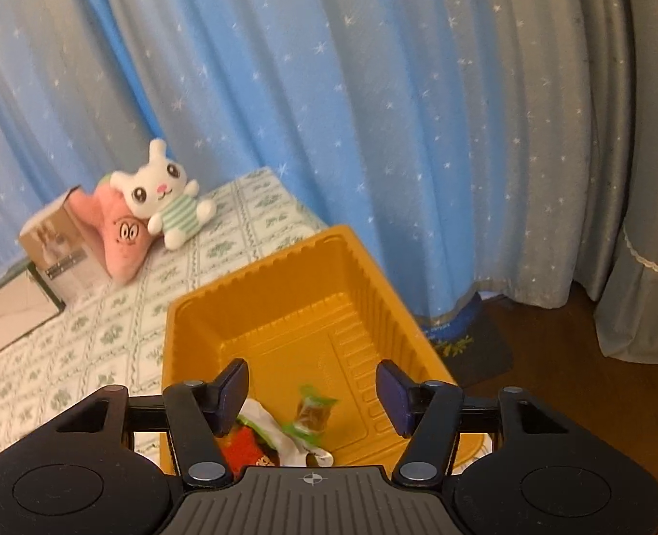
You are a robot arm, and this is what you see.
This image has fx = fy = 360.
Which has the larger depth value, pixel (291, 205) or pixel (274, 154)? pixel (274, 154)
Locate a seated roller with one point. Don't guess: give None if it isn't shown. None
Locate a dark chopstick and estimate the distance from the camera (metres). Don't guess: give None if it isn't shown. None
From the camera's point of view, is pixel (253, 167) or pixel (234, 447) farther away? pixel (253, 167)
